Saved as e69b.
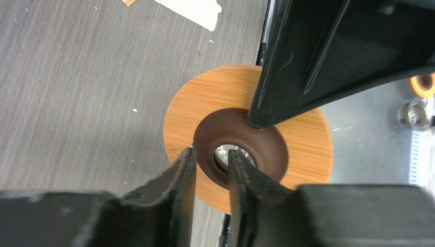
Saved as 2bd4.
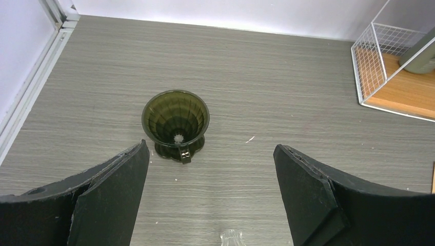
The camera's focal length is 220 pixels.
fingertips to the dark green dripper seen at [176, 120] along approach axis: 18 centimetres
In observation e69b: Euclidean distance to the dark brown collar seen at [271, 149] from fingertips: 4 centimetres
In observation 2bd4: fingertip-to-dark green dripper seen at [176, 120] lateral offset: left 7 centimetres
